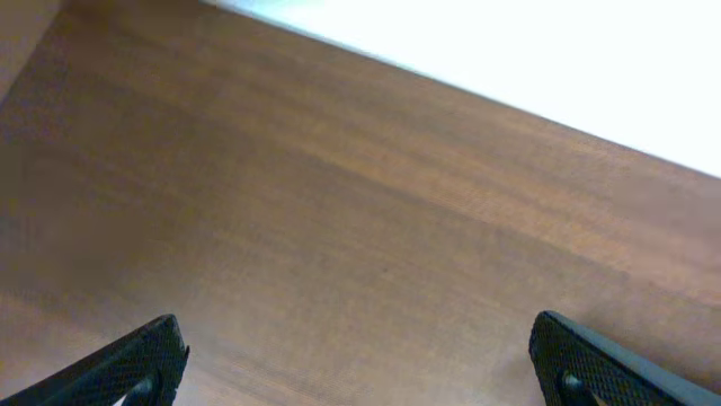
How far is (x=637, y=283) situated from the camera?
400mm

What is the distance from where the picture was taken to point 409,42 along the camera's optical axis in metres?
0.42

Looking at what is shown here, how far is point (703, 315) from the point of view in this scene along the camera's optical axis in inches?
15.45

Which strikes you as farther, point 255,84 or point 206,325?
point 255,84

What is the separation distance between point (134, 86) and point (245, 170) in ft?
0.61

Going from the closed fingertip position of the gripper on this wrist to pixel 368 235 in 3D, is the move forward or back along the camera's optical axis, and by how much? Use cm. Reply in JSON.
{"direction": "forward", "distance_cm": 32.1}

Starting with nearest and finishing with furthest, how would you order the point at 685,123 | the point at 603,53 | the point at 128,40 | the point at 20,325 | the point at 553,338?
1. the point at 553,338
2. the point at 603,53
3. the point at 685,123
4. the point at 20,325
5. the point at 128,40

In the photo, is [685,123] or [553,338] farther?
[685,123]

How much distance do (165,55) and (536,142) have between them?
0.48 meters

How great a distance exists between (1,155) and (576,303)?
27.45 inches

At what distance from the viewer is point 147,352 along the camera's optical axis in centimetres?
7.9

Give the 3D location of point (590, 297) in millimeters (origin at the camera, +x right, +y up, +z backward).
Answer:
(251, -102, -398)

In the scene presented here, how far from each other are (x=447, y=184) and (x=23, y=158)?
0.52 m

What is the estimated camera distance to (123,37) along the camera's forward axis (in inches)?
18.69

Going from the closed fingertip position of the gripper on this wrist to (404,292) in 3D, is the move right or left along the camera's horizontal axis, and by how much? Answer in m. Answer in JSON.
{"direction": "right", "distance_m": 0.048}

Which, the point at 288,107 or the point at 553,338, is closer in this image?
the point at 553,338

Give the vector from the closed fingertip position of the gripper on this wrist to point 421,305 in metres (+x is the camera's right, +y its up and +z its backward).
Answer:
(0.066, -0.076, -0.304)

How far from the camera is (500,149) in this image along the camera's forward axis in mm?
434

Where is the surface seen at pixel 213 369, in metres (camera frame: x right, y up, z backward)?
(-0.160, -0.177, -0.389)

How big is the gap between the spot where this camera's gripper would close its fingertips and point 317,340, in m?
0.32

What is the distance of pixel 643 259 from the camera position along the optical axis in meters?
0.41

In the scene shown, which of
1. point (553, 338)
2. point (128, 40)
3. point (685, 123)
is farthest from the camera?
point (128, 40)

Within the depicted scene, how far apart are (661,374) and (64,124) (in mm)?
588

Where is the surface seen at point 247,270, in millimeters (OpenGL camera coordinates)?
(-129, -74, -410)

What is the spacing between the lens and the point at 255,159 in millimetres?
437

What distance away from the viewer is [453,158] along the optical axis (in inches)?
17.04

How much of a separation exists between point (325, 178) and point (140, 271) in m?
0.23
